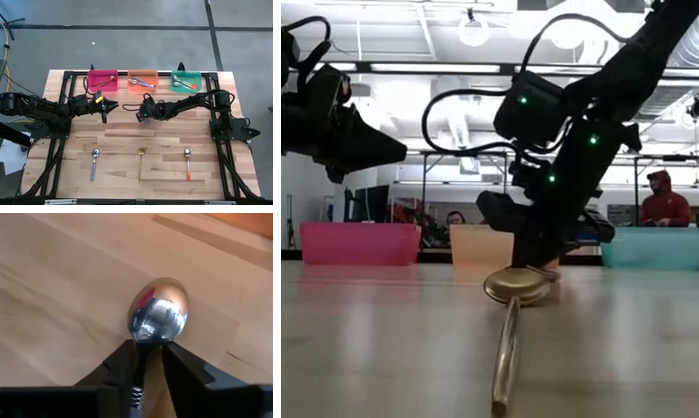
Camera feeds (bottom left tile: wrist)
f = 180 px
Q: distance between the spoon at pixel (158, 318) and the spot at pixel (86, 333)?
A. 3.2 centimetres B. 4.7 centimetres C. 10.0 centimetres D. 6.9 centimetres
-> B. 4.7 centimetres
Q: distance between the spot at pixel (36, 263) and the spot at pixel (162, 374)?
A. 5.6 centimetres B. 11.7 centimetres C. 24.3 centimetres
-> B. 11.7 centimetres
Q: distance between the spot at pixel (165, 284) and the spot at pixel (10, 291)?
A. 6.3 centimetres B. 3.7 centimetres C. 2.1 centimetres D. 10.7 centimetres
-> D. 10.7 centimetres
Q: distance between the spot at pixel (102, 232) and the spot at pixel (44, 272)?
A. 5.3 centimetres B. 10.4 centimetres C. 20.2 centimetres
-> A. 5.3 centimetres
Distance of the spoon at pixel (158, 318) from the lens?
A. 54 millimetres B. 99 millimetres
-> B. 99 millimetres
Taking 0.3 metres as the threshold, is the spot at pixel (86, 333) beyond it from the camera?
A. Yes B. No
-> B. No
